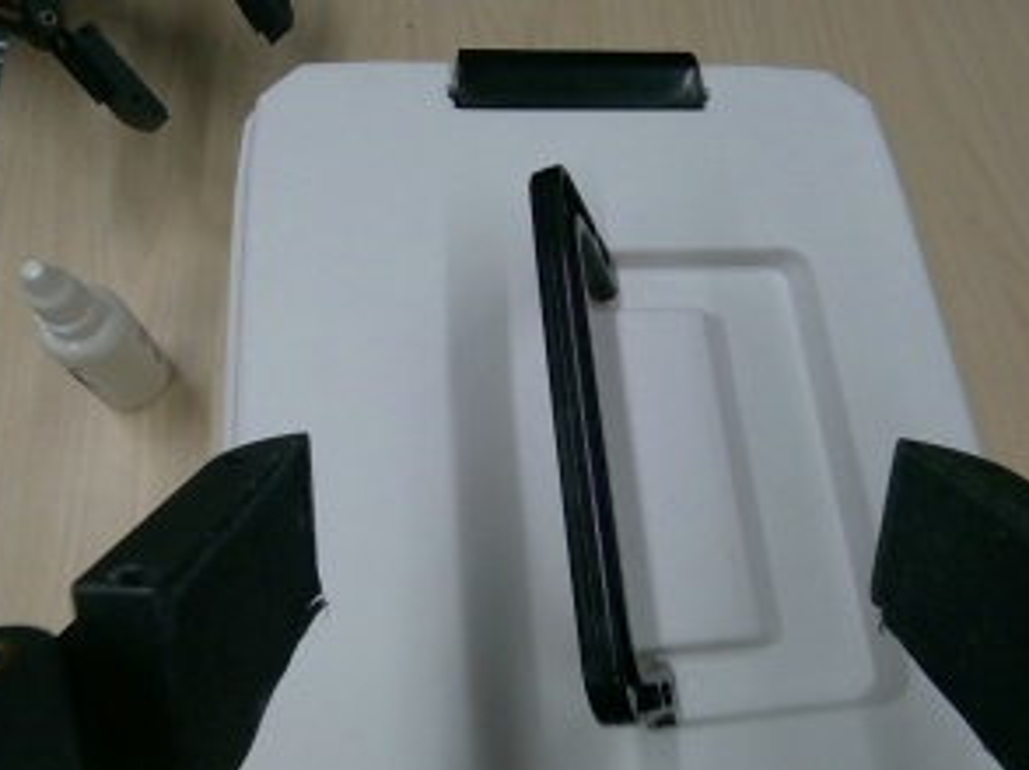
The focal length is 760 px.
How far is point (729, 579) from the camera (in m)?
0.168
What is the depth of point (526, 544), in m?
0.163
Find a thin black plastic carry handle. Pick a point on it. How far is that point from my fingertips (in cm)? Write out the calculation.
Where the fingertips would meet: pixel (580, 464), depth ≈ 11.2 cm
Thin black plastic carry handle: pixel (628, 684), depth ≈ 12.3 cm
Ahead = object depth - fingertip depth = 12.3 - 11.2 = 1.1 cm
Right of the fingertips ≈ 0.9 cm
Down from the fingertips ≈ 3.6 cm
Distance = √(ahead² + right² + down²) = √(1.1² + 0.9² + 3.6²) = 3.9 cm
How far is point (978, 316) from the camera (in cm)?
36.9
